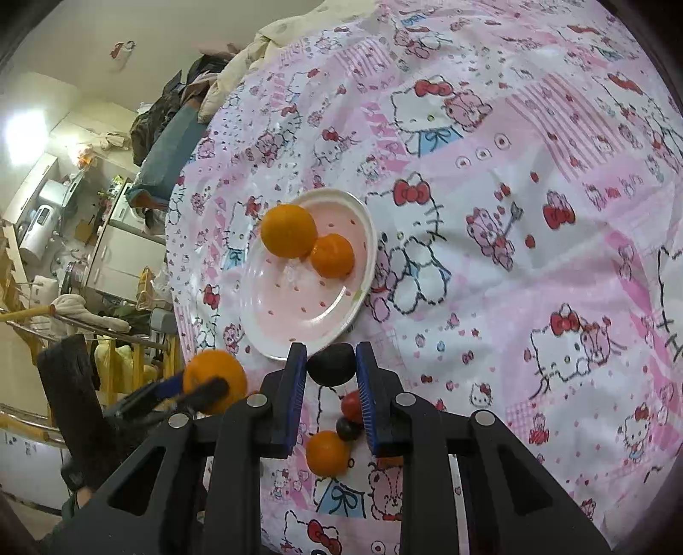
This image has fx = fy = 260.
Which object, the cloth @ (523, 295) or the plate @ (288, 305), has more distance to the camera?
Between the cloth @ (523, 295) and the plate @ (288, 305), the more distant from the lens is the plate.
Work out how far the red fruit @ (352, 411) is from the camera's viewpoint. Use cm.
In camera coordinates, the red fruit @ (352, 411) has a depth of 19.5 centimeters.
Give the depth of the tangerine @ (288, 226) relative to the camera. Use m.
Relative to the camera, the tangerine @ (288, 226) sits at a depth of 0.282 meters.
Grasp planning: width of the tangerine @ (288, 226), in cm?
A grasp on the tangerine @ (288, 226) requires a jaw opening of about 6.4 centimeters.
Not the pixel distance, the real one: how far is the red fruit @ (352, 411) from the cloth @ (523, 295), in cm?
A string stretched from the red fruit @ (352, 411) to the cloth @ (523, 295) would measure 16.0 centimeters.
